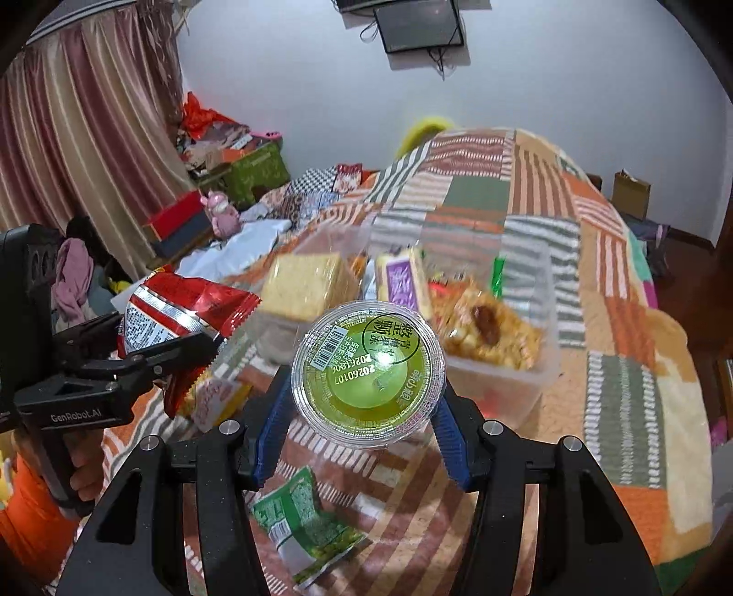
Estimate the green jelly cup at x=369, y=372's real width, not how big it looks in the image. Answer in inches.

Maybe 2.2 in.

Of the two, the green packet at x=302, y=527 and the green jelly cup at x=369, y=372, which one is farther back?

The green packet is more distant.

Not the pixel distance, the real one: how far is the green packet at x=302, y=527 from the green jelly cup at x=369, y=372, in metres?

It's about 0.115 m.

